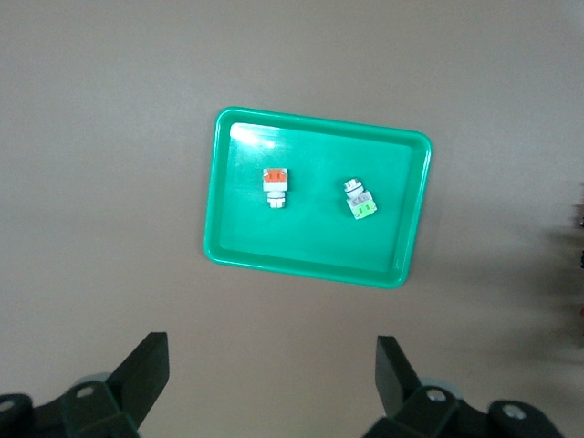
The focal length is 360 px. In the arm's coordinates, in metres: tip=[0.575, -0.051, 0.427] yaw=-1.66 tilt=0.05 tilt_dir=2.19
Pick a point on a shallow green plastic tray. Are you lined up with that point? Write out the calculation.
Shallow green plastic tray: at (311, 237)
Going straight down, the gripper lands at: (299, 228)
Error right in the picture ≈ 0.021 m
Error up in the picture ≈ -0.016 m
Picture right, in the arm's axes = (cos(yaw), sin(yaw)) = (cos(-1.66), sin(-1.66)) = (-0.089, -0.996)
Picture up, in the arm's axes = (-sin(yaw), cos(yaw)) = (0.996, -0.089)
Move = error right * picture right + error up * picture up = 0.021 * (-0.089, -0.996) + (-0.016) * (0.996, -0.089) = (-0.018, -0.019) m
New position = tip + move = (0.575, -0.051) + (-0.018, -0.019) = (0.557, -0.070) m
Distance to move = sqrt((-0.018)^2 + (-0.019)^2) = 0.026 m
Lined up (within 0.02 m)? 0.026 >= 0.02, so no
